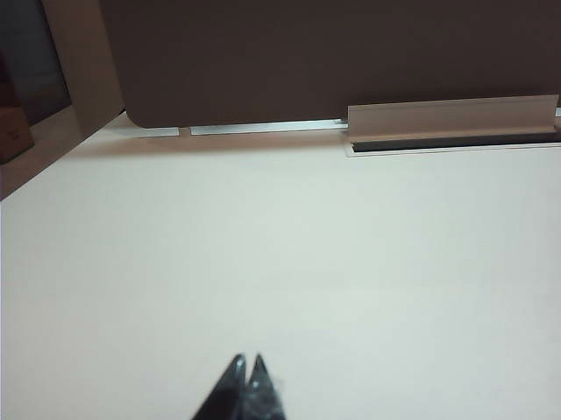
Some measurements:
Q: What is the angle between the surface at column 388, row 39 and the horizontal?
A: 87°
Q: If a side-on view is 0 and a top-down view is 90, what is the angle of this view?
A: 28°
